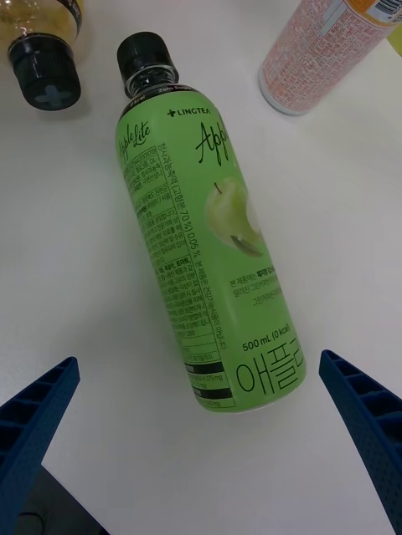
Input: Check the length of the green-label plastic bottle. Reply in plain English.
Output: I'd put the green-label plastic bottle at 8.0 inches.
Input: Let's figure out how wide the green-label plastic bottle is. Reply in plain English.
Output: 2.3 inches or so.
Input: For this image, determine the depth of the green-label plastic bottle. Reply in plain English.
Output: It's roughly 6.1 inches from the lens.
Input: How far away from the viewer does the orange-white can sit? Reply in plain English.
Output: 7.7 inches or so.
